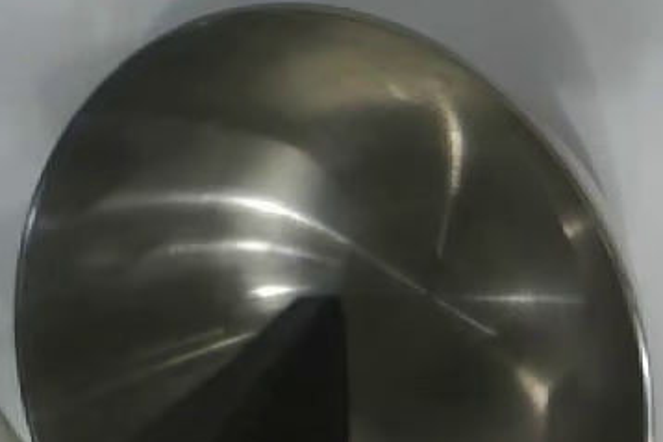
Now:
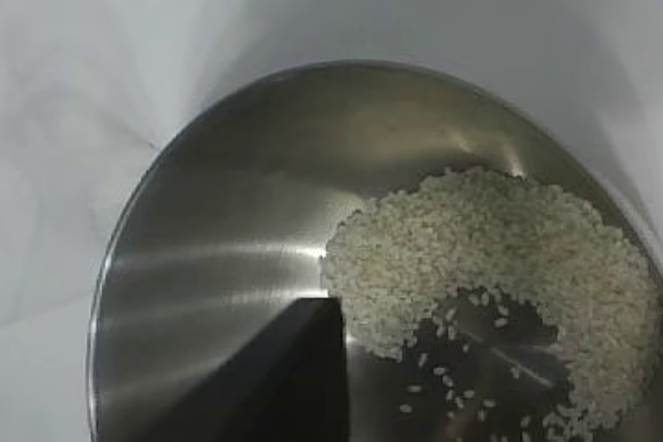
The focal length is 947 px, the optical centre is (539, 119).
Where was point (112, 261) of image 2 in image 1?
[35, 219]
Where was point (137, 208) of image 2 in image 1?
[62, 157]
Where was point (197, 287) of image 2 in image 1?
[128, 239]
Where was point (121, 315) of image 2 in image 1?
[46, 275]
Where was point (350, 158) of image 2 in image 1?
[289, 107]
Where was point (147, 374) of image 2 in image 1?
[76, 327]
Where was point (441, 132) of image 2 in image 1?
[382, 81]
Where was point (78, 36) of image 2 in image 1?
out of view
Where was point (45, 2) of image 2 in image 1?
out of view
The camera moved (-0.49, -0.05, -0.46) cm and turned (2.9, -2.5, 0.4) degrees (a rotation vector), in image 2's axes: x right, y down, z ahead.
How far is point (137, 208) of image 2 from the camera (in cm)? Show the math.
In image 1: (62, 157)
Lens distortion: small
Without the rotation = (62, 157) rotated by (-2.9, 2.5, -0.4) degrees = (112, 207)
Disparity in x = 112 − 137 = -25 px
Pixels from centre = 112 − 539 = -427 px
Depth = (focal length × move right − pixels from centre × move ahead) ÷ disparity = (947 × (-0.49) − (-427) × (-0.46)) ÷ (-25) = (-464.03 − 196.42) ÷ (-25) = -660.45 ÷ (-25) = 26.4 cm
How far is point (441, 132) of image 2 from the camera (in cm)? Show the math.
In image 1: (382, 81)
Lens distortion: small
Without the rotation = (382, 81) rotated by (-2.9, 2.5, -0.4) degrees = (424, 130)
Disparity in x = 424 − 441 = -17 px
Pixels from centre = 424 − 539 = -115 px
Depth = (focal length × move right − pixels from centre × move ahead) ÷ disparity = (947 × (-0.49) − (-115) × (-0.46)) ÷ (-17) = (-464.03 − 52.9) ÷ (-17) = -516.93 ÷ (-17) = 30.4 cm
